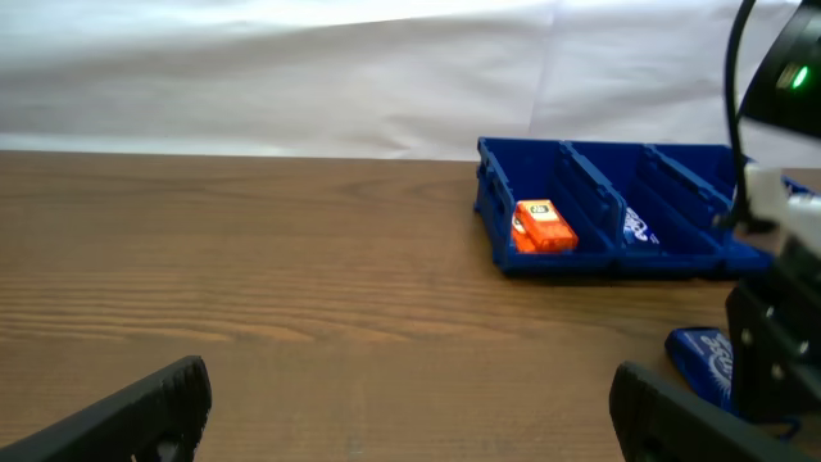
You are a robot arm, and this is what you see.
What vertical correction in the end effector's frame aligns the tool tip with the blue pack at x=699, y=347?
Down: 0.13 m.
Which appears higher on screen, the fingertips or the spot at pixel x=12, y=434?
The fingertips.
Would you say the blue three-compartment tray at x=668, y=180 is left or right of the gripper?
Right.
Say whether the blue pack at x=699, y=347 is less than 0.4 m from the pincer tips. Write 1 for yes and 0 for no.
1
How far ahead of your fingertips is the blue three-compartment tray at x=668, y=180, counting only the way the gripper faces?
Roughly 0.36 m.
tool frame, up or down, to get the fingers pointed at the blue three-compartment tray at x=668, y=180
Down.
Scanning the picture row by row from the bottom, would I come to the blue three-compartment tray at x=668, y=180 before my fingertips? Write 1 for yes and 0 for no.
0.
